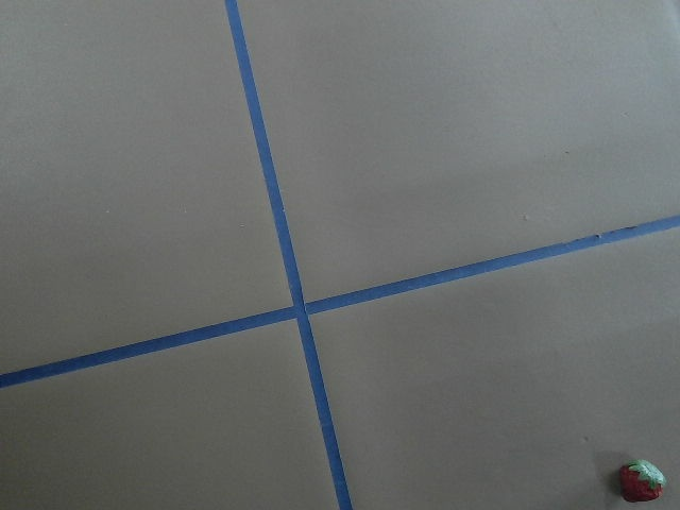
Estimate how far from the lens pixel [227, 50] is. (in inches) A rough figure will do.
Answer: approximately 17 inches
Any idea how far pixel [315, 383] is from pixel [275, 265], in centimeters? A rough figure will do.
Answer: approximately 10 centimeters
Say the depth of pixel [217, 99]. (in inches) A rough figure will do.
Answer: approximately 16 inches
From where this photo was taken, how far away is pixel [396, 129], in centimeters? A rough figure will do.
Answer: approximately 43 centimeters
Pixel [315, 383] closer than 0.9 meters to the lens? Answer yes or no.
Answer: yes
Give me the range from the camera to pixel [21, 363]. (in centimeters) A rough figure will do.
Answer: approximately 38 centimeters
